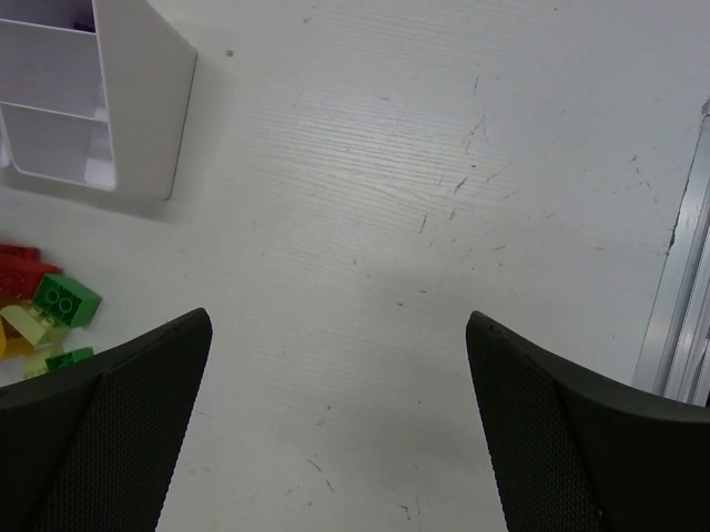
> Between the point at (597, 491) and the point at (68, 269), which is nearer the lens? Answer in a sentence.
The point at (597, 491) is nearer.
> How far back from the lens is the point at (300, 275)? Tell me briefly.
Roughly 378 mm from the viewpoint.
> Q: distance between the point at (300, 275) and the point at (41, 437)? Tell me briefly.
Just about 309 mm.
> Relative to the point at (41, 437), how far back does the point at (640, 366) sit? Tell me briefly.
Close to 266 mm.
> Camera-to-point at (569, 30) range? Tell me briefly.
336 mm, roughly.
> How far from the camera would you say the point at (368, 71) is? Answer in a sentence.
It's about 364 mm away.
